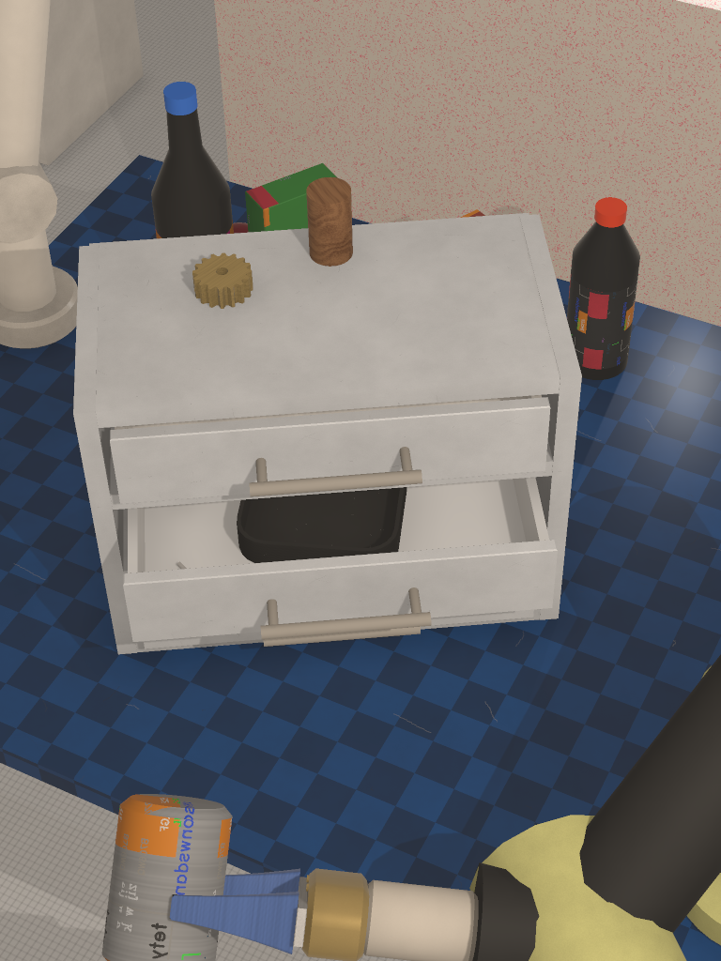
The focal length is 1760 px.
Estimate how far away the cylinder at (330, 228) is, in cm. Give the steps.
Physical size ≈ 7.2 cm
Opposite edges: (328, 177), (332, 265)
Size in pixels = √((332 − 328)² + (265 − 177)²) = 88 px
Depth = focal length × physical size / size in pixels = 1760 × 7.2 / 88 = 144.0 cm
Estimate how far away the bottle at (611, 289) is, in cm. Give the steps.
Physical size ≈ 6.5 cm
Opposite edges: (570, 285), (636, 292)
Size in pixels = √((636 − 570)² + (292 − 285)²) = 66 px
Depth = focal length × physical size / size in pixels = 1760 × 6.5 / 66 = 173.3 cm
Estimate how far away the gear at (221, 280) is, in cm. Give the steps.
Physical size ≈ 4.8 cm
Opposite edges: (193, 283), (252, 277)
Size in pixels = √((252 − 193)² + (283 − 277)²) = 59 px
Depth = focal length × physical size / size in pixels = 1760 × 4.8 / 59 = 143.2 cm
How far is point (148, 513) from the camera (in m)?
1.504
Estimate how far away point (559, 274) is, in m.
2.166
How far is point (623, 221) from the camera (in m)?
1.660
